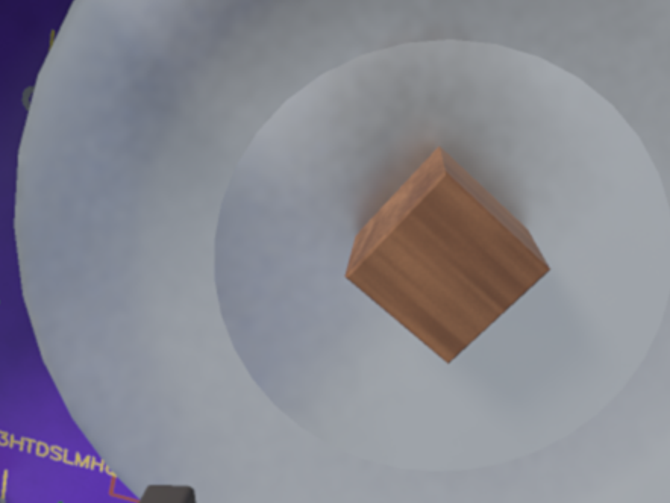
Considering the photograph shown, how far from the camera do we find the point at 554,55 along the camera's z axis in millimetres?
194

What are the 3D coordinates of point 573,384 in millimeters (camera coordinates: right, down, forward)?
(86, 48, 227)

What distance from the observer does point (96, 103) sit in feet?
0.658

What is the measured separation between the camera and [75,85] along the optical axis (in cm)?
19.7

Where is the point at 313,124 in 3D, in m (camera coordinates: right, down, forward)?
(-0.006, -0.039, 0.209)

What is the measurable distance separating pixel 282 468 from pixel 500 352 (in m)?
0.093

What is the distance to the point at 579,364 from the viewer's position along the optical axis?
0.225 meters

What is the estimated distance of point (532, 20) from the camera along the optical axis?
19.0cm

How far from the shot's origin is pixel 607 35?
0.187 metres

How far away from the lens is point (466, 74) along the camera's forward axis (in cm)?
19.9

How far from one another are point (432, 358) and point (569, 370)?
0.049 meters

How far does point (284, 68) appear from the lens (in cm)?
20.2
